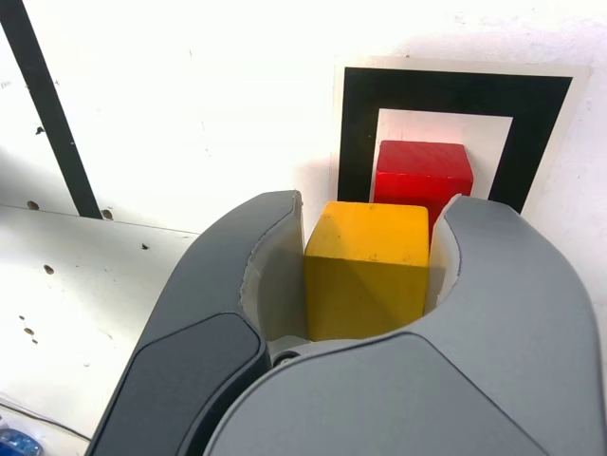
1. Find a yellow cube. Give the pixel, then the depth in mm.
(367, 265), 115 mm
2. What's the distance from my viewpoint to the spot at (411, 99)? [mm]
Approx. 174 mm.
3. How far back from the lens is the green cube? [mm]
Not in this picture.
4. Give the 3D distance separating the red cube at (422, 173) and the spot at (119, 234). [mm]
Approx. 218 mm.
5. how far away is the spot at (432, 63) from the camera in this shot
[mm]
Approx. 164 mm.
